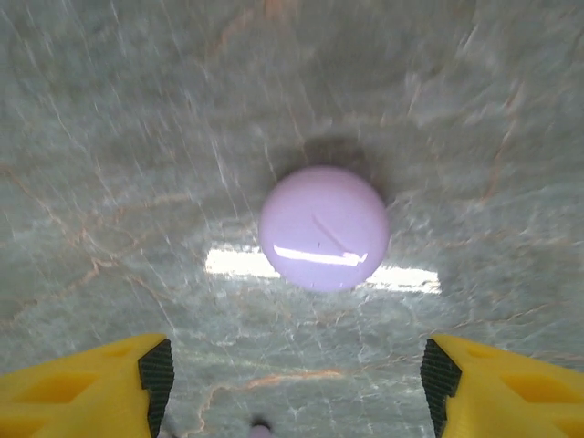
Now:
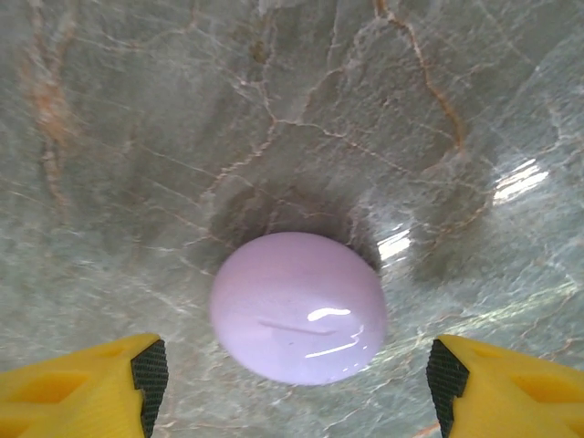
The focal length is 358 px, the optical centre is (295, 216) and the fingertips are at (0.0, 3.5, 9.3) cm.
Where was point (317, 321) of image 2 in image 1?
[347, 238]
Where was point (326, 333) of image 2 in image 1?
[346, 250]
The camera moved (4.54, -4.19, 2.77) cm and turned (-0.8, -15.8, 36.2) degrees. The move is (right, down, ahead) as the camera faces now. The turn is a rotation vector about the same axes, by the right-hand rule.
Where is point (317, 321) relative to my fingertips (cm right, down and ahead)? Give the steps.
Same point in image 1: (347, 238)
Lens distortion: small
Corrected for the turn = (347, 238) rotated by (0.8, 15.8, -36.2) degrees = (450, 165)
Disparity in y = 165 - 321 = -156 px
Pixels from centre = 165 - 216 = -51 px
Depth = (focal length · move down - pixels from centre · move ahead) / disparity = (358 · (-4.19) - (-51) · 2.77) / (-156) = (-1500.02 - (-141.27)) / (-156) = -1358.75 / (-156) = 8.7 cm
Right of the camera = (x - centre x) · depth / focal length = (317 - 295) · 8.7 / 358 = 0.5 cm
Down from the camera = (y - centre y) · depth / focal length = (321 - 216) · 8.7 / 358 = 2.6 cm
From the fingertips = (right, down, depth) - fingertips = (0.5, 2.6, 8.7) - (0.0, 3.5, 9.3) = (0.5, -0.9, -0.6) cm
Between the fingers? maybe
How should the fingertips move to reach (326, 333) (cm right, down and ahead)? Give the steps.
Same point in image 1: (346, 250)
Lens distortion: small
Corrected for the turn = (346, 250) rotated by (0.8, 15.8, -36.2) degrees = (457, 176)
Disparity in y = 176 - 333 = -157 px
Pixels from centre = 176 - 216 = -40 px
Depth = (focal length · move down - pixels from centre · move ahead) / disparity = (358 · (-4.19) - (-40) · 2.77) / (-157) = (-1500.02 - (-110.8)) / (-157) = -1389.22 / (-157) = 8.8 cm
Right of the camera = (x - centre x) · depth / focal length = (326 - 295) · 8.8 / 358 = 0.8 cm
Down from the camera = (y - centre y) · depth / focal length = (333 - 216) · 8.8 / 358 = 2.9 cm
From the fingertips = (right, down, depth) - fingertips = (0.8, 2.9, 8.8) - (0.0, 3.5, 9.3) = (0.8, -0.6, -0.5) cm
Between the fingers? yes
